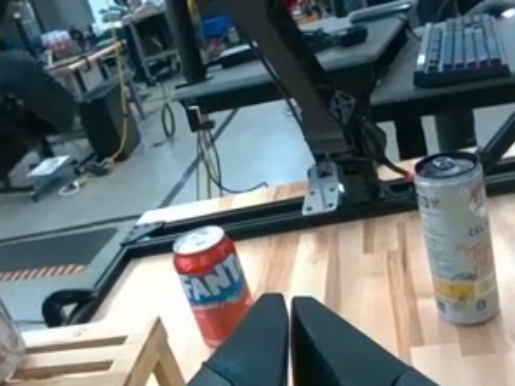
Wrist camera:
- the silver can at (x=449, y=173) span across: 0.052 meters
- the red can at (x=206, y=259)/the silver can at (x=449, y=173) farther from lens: the red can
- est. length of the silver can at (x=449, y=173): 0.160 meters
